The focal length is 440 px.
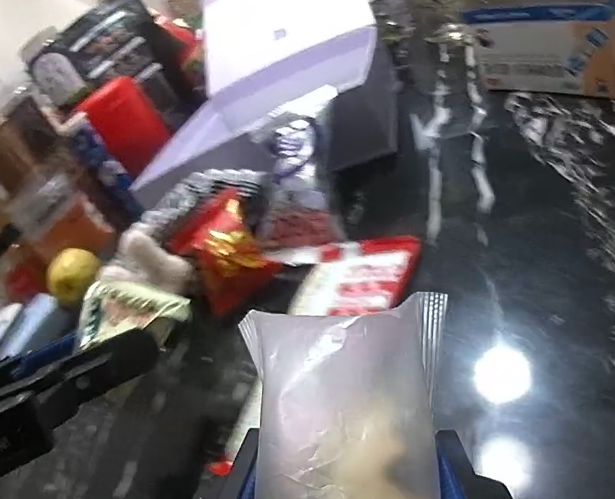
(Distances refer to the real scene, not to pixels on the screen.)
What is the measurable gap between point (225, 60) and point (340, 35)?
15.9 cm

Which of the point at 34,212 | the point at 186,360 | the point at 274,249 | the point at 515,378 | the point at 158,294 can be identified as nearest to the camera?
the point at 515,378

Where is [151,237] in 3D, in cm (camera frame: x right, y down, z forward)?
(-9.4, -0.9, 25.7)

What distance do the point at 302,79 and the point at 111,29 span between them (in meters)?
0.29

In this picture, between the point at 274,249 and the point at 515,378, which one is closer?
the point at 515,378

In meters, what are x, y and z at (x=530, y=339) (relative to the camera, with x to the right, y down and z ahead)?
(0.083, 0.032, 0.149)

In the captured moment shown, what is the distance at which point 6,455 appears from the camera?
10.0 cm

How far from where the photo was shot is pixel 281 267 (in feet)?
0.82

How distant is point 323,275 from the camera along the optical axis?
0.748 feet

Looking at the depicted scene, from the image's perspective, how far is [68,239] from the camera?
411mm

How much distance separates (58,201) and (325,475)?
0.41 meters

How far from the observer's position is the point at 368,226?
25.7 cm

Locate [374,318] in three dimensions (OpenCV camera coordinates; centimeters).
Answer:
(2.0, 2.1, 13.2)

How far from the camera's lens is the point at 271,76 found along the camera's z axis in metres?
0.51

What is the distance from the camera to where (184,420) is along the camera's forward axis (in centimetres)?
20.8

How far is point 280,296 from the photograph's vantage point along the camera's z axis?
244mm

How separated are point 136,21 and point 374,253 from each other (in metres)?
0.53

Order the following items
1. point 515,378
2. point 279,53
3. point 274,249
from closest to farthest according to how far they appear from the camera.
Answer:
point 515,378
point 274,249
point 279,53

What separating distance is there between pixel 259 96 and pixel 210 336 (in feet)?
1.19

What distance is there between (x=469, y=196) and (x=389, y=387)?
5.98 inches

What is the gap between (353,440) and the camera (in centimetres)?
10.6

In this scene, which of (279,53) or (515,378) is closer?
(515,378)

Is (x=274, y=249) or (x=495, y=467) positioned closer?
(x=495, y=467)
